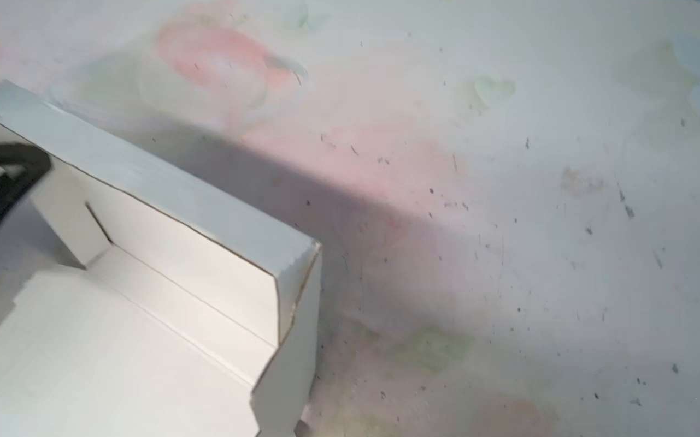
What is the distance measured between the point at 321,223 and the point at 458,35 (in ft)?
0.748

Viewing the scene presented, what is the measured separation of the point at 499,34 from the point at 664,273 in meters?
0.235

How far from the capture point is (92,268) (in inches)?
10.40

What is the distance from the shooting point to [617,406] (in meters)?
0.234

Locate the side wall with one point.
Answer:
[290, 344]

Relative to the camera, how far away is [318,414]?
0.221 metres

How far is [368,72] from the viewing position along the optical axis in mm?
372

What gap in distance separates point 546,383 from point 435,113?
213mm

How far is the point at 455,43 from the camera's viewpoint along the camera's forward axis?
389 millimetres

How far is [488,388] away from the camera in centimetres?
23.5

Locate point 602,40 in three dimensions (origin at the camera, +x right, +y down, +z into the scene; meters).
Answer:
(0.215, -0.143, 0.388)

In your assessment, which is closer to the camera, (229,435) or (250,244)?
(250,244)

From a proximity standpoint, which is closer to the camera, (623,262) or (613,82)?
(623,262)

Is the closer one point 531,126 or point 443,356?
point 443,356

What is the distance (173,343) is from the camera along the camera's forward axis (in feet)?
0.780

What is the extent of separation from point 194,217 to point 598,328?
25.6 centimetres

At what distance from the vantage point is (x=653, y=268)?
0.280 meters

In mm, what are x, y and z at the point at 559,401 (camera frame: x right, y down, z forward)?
(123, 104, 234)
